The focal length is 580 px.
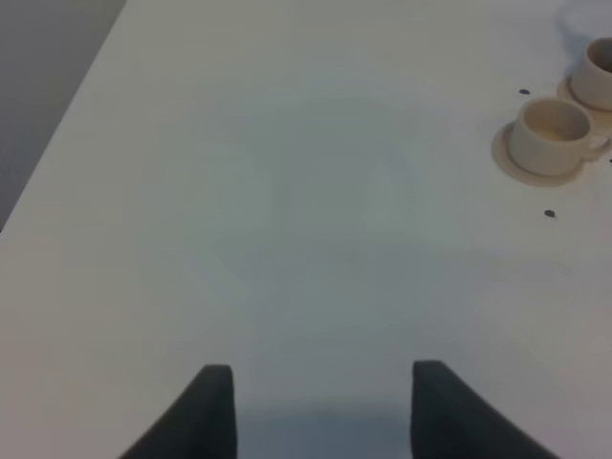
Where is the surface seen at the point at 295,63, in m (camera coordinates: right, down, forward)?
(-0.012, -0.134, 0.458)

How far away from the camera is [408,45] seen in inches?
18.39

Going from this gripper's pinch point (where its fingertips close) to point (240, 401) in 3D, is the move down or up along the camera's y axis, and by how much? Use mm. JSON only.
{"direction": "down", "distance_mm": 55}

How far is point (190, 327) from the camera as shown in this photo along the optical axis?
0.320 meters

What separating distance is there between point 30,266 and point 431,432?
0.308 meters

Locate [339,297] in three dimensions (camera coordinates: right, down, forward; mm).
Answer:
(16, 37, 329)

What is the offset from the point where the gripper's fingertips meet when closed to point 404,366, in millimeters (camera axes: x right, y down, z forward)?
(45, 39, 178)

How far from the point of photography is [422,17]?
48.8 cm

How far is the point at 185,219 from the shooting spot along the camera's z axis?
1.203ft

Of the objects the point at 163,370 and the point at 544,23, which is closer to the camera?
the point at 163,370

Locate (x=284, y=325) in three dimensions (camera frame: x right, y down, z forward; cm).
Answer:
(-1.5, 5.1, 31.9)

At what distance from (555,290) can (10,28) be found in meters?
0.506

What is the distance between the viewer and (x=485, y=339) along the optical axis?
0.309 m

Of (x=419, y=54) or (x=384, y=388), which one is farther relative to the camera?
(x=419, y=54)

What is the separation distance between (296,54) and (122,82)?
13.7cm

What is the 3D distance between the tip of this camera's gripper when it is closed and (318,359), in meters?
0.186

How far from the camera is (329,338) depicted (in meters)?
0.314

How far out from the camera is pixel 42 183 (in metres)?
0.390

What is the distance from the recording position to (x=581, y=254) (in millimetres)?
340

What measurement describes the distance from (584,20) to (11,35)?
50.1 cm

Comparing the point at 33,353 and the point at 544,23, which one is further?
the point at 544,23

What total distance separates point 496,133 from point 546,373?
0.582 feet

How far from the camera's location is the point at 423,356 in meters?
0.305

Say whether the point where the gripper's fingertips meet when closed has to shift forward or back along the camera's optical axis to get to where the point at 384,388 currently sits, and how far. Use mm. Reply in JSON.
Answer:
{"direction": "forward", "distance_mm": 172}

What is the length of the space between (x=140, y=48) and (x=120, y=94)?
56mm
